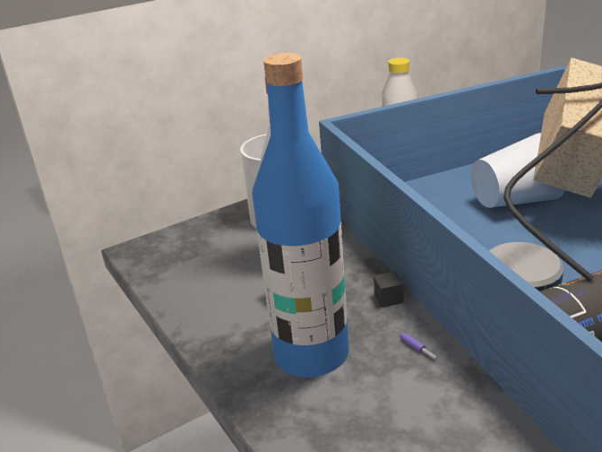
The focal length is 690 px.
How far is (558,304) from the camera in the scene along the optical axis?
0.61 meters

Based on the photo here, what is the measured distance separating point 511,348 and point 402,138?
42.7cm

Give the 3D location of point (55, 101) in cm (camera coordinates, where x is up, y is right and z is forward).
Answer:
(19.1, -37.9, 108.2)

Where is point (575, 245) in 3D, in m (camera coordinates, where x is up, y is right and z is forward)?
(-0.023, 0.329, 0.814)

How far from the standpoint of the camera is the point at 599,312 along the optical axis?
1.985 ft

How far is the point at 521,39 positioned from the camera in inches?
61.93

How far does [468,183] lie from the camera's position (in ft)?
3.19

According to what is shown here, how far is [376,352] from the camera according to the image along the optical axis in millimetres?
688

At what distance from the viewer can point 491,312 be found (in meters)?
0.61

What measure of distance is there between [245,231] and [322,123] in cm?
17.4

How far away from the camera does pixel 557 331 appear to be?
0.53 meters

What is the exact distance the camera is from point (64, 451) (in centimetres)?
146.2

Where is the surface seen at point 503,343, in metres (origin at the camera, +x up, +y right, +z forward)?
(-0.104, 0.180, 0.608)

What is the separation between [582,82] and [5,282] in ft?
5.73

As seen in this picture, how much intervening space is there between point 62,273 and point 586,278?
1720 millimetres

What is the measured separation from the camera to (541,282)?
70.2 centimetres

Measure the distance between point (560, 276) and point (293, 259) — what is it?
0.30 meters
